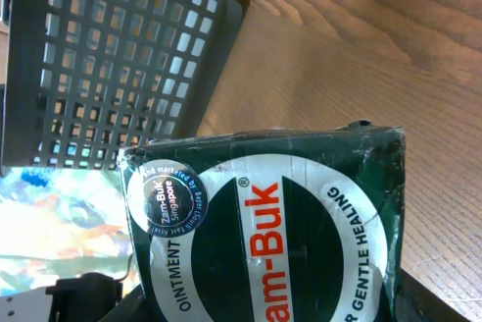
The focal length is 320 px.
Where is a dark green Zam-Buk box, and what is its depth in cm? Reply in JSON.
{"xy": [265, 209], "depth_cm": 6.9}
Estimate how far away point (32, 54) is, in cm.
39.3
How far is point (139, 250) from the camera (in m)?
0.070
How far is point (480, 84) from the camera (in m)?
0.168
